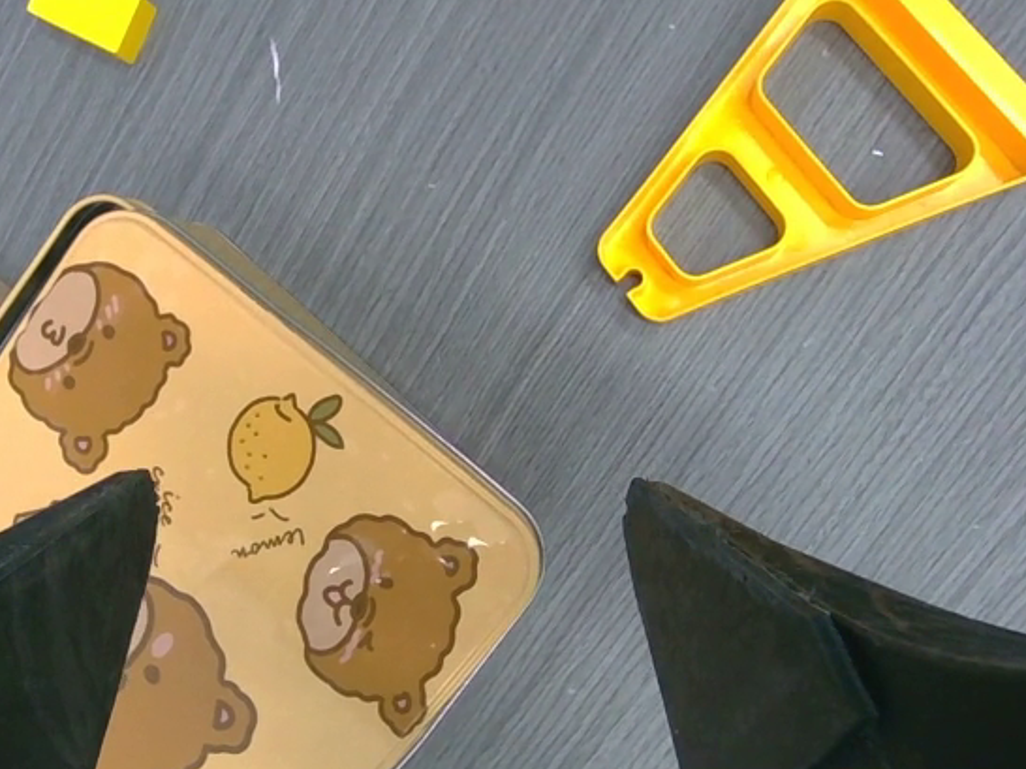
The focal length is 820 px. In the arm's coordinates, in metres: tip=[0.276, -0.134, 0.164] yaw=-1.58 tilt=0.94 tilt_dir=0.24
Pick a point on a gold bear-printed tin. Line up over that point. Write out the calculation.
Gold bear-printed tin: pixel (344, 580)
Spot straight below the gripper: (523, 455)
Offset right in the picture ~ -0.044 m
Offset up in the picture ~ -0.036 m
Picture right, in the arm's axes = (cos(yaw), sin(yaw)) = (cos(-1.58), sin(-1.58)) = (-0.009, -1.000)
Picture up, in the arm's axes = (-sin(yaw), cos(yaw)) = (1.000, -0.009)
Move = offset right * picture right + offset up * picture up = -0.044 * (-0.009, -1.000) + (-0.036) * (1.000, -0.009) = (-0.036, 0.044) m
Goal = tip + move = (0.276, -0.134) + (-0.036, 0.044) = (0.240, -0.090) m
Distance to move = sqrt((-0.036)**2 + 0.044**2) = 0.057 m
Lined up already (within 0.02 m)? 0.057 >= 0.02, so no
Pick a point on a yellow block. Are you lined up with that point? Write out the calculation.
Yellow block: pixel (83, 4)
Spot straight below the gripper: (523, 455)
Offset right in the picture ~ -0.174 m
Offset up in the picture ~ 0.180 m
Picture right, in the arm's axes = (cos(yaw), sin(yaw)) = (cos(-1.58), sin(-1.58)) = (-0.009, -1.000)
Picture up, in the arm's axes = (-sin(yaw), cos(yaw)) = (1.000, -0.009)
Move = offset right * picture right + offset up * picture up = -0.174 * (-0.009, -1.000) + 0.180 * (1.000, -0.009) = (0.182, 0.172) m
Goal = tip + move = (0.276, -0.134) + (0.182, 0.172) = (0.458, 0.038) m
Distance to move = sqrt(0.182**2 + 0.172**2) = 0.250 m
Lined up (within 0.02 m)? 0.250 >= 0.02, so no
